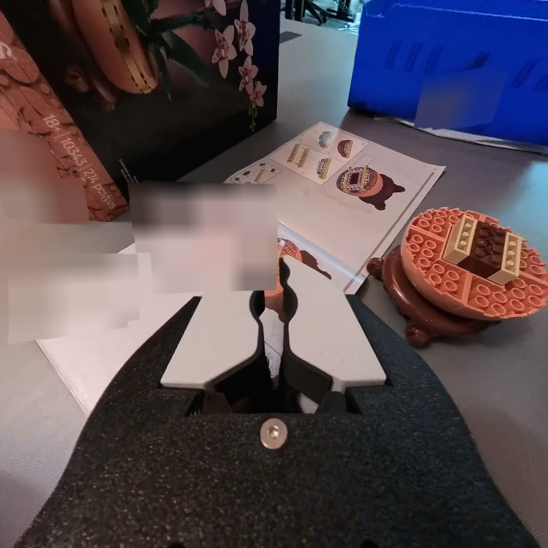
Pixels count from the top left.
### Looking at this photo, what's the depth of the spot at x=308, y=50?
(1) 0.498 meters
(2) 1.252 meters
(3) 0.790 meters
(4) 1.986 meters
1

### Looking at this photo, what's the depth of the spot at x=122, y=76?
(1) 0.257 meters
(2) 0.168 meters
2

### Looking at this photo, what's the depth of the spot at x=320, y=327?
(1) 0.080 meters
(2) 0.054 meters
1

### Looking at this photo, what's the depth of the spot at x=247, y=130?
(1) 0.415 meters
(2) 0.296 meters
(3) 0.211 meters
2

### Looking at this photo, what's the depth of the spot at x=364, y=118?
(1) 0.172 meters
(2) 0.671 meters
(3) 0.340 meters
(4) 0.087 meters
3

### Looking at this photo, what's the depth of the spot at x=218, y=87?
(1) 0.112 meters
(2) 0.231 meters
2

